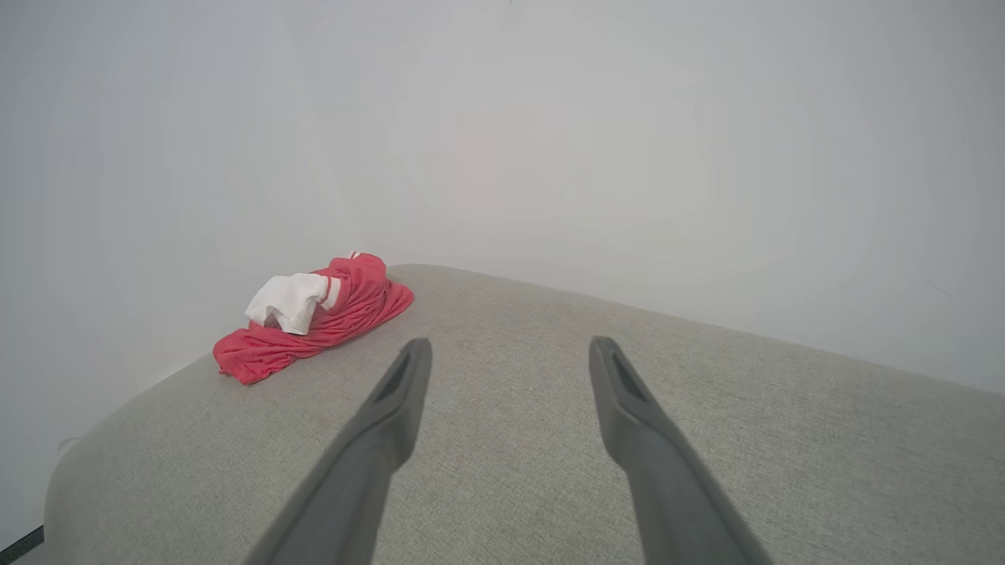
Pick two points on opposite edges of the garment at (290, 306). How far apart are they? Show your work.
Real size ≈ 6.2 cm
Edges: (284, 331), (299, 273)
Apparent size = sqrt((299 - 284)^2 + (331 - 273)^2) = 60 px
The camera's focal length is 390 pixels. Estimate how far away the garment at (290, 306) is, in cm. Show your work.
Distance from the camera = focal length * real size / apparent size = 390 * 6.2 / 60 = 40.3 cm
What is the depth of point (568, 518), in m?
0.231
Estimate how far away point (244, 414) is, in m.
0.354
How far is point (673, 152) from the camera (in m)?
0.466
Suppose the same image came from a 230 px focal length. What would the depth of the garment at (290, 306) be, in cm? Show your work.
Distance from the camera = focal length * real size / apparent size = 230 * 6.2 / 60 = 23.8 cm
